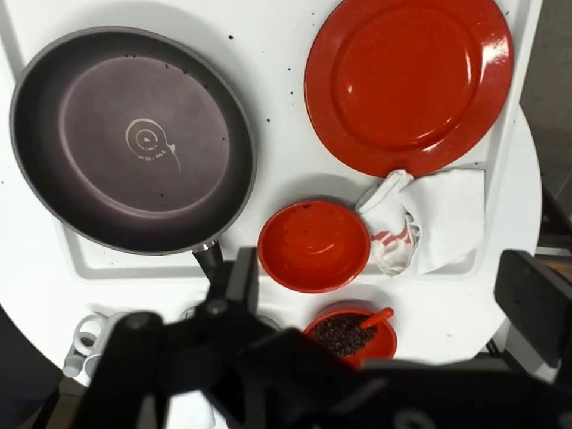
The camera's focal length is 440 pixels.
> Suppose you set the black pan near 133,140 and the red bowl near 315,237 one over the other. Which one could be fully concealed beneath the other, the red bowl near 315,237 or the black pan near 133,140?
the red bowl
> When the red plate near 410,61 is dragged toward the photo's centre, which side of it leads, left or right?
left
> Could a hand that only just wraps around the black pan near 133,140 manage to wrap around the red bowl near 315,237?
yes
